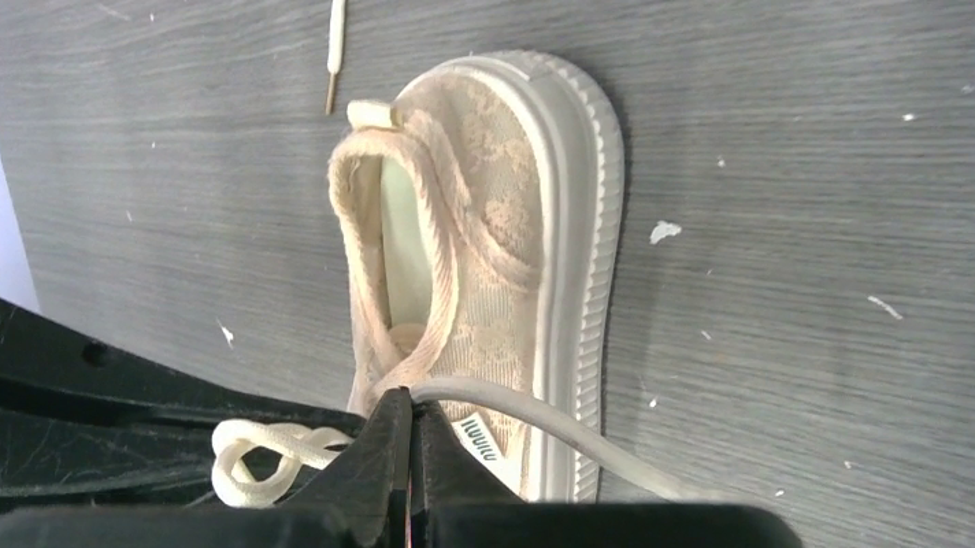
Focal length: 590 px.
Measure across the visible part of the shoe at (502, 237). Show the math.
Actual size ≈ 9.2 cm
Edges: (341, 225), (616, 246)
Size in the image = √((616 − 341)² + (246 − 225)²) = 276 px
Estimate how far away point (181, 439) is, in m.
0.162
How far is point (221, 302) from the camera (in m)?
0.374
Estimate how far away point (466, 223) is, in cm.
16.1
